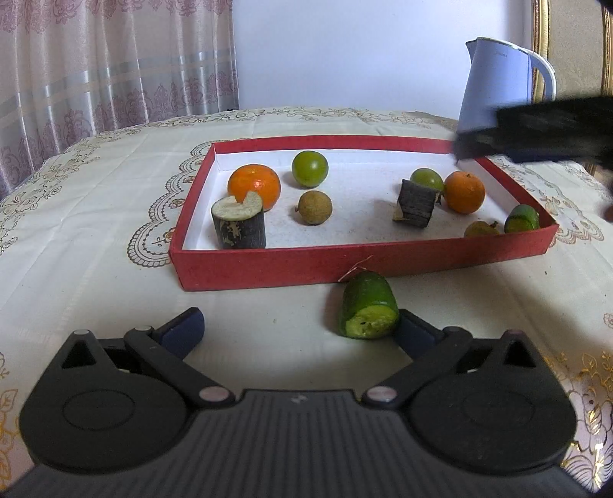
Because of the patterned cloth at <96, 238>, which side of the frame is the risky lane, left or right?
Left

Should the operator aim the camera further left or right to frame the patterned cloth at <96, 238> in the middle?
Left

